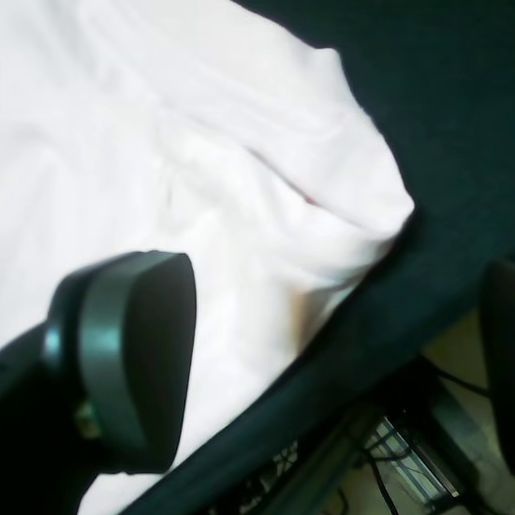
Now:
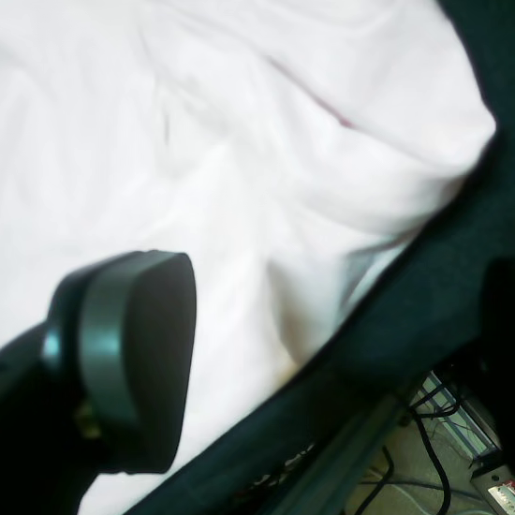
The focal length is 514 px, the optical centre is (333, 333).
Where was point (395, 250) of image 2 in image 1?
[345, 291]
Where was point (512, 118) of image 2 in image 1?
[426, 201]
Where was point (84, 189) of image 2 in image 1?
[94, 240]
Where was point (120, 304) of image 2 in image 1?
on the gripper
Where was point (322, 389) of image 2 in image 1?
[287, 403]
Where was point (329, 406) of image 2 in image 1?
[292, 418]
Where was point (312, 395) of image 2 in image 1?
[279, 409]
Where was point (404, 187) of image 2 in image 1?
[351, 246]
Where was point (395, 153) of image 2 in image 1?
[344, 223]
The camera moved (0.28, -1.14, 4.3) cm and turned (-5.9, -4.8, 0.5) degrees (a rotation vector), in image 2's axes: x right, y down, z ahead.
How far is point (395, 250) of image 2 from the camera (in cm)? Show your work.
Match in image 1: (345, 291)
Lens distortion: small
Corrected for the turn = (345, 291) rotated by (5.9, 4.8, -0.5) degrees = (388, 236)
Disparity in y = 236 - 250 = -14 px
Pixels from centre = 236 - 333 = -97 px
Depth = (focal length · move down - pixels from centre · move ahead) / disparity = (514 · (-1.14) - (-97) · 4.3) / (-14) = (-585.96 - (-417.1)) / (-14) = -168.86 / (-14) = 12.1 cm
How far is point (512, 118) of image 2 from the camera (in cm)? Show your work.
Match in image 1: (426, 201)
Lens distortion: small
Corrected for the turn = (426, 201) rotated by (5.9, 4.8, -0.5) degrees = (474, 139)
Disparity in x = 474 - 512 = -38 px
Pixels from centre = 474 - 333 = 141 px
Depth = (focal length · move right - pixels from centre · move ahead) / disparity = (514 · 0.28 - 141 · 4.3) / (-38) = (143.92 - 606.3) / (-38) = -462.38 / (-38) = 12.2 cm
